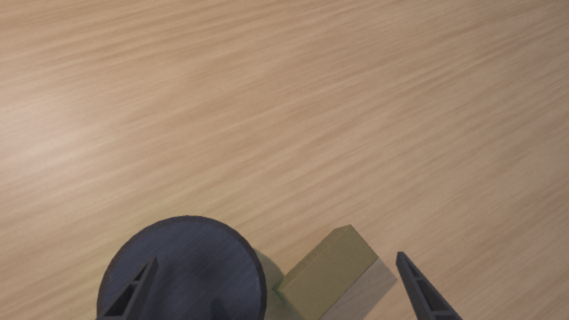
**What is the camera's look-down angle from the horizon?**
roughly 70°

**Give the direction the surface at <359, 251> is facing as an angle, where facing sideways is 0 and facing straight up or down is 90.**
roughly 90°

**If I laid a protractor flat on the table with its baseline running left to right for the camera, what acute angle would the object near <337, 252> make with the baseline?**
roughly 41°

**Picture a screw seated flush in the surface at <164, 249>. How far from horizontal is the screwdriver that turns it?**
roughly 90°

